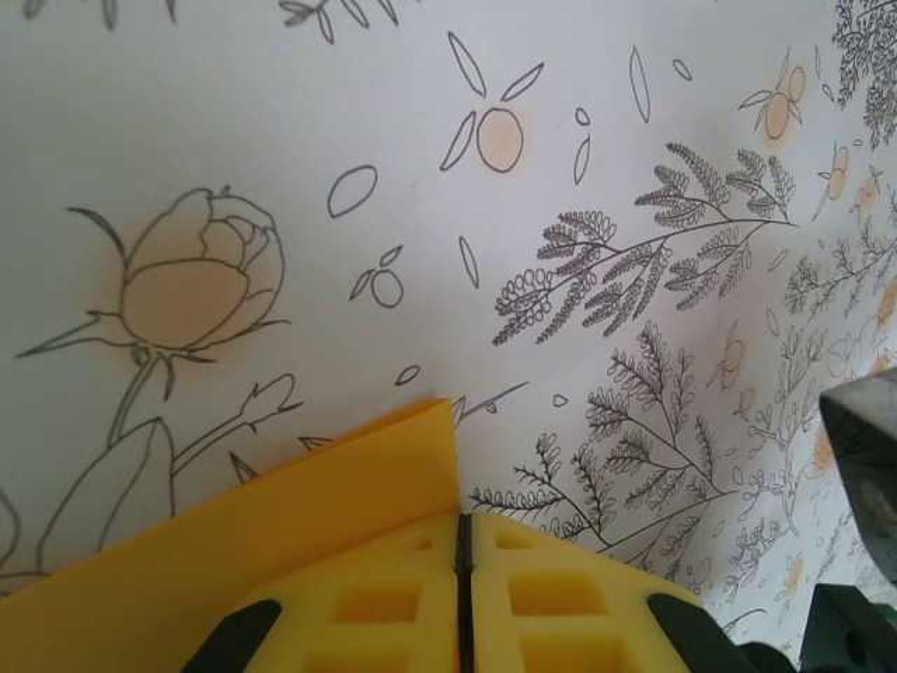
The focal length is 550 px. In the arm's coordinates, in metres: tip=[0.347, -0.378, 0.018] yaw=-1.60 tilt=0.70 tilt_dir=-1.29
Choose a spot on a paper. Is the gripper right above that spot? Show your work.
Paper: at (596, 225)
Going straight down, the gripper lands at: (457, 532)
Error right in the picture ≈ 0.031 m
Error up in the picture ≈ 0.051 m
Picture right, in the arm's axes = (cos(yaw), sin(yaw)) = (cos(-1.60), sin(-1.60)) = (-0.029, -1.000)
Picture up, in the arm's axes = (-sin(yaw), cos(yaw)) = (1.000, -0.029)
Move = error right * picture right + error up * picture up = 0.031 * (-0.029, -1.000) + 0.051 * (1.000, -0.029) = (0.050, -0.032) m
Goal = tip + move = (0.347, -0.378) + (0.050, -0.032) = (0.397, -0.410) m
Distance to move = sqrt(0.050^2 + (-0.032)^2) = 0.059 m
Lined up (within 0.02 m)? 0.059 >= 0.02, so no
